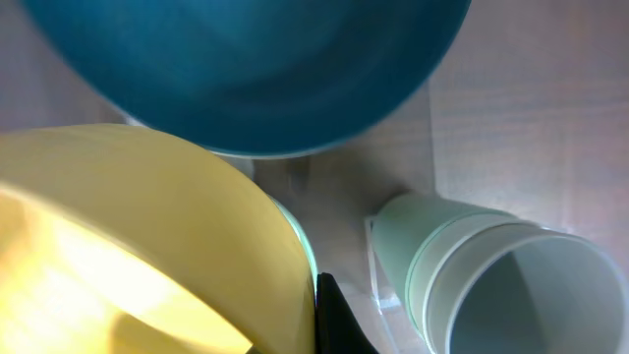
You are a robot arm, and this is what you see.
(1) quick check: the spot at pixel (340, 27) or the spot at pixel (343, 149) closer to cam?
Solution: The spot at pixel (340, 27)
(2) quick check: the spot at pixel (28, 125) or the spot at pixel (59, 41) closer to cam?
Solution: The spot at pixel (59, 41)
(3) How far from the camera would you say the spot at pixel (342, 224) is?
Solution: 238 mm
